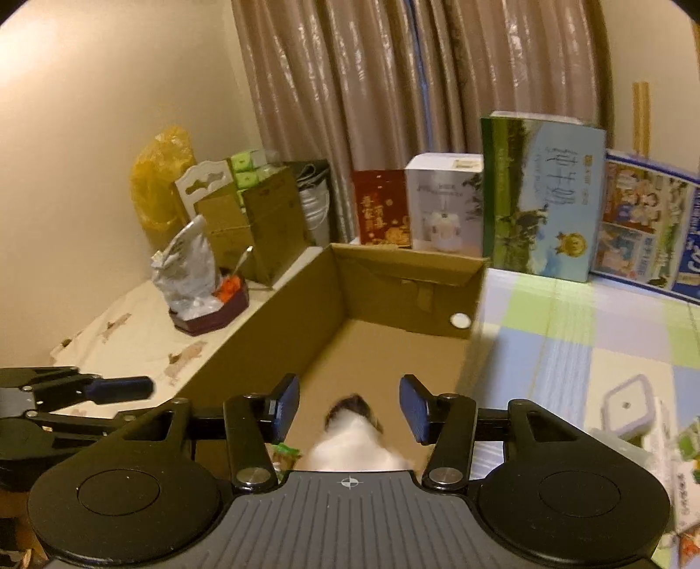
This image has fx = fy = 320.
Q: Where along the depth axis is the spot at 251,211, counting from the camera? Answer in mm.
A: roughly 1109 millimeters
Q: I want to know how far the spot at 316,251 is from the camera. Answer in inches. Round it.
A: roughly 59 inches
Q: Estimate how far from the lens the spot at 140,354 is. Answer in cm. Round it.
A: roughly 97 centimeters
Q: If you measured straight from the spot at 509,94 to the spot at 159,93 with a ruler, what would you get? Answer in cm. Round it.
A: roughly 164 centimeters
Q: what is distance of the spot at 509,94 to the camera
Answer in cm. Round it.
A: roughly 100 centimeters
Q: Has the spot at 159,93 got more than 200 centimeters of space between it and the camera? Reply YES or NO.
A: NO
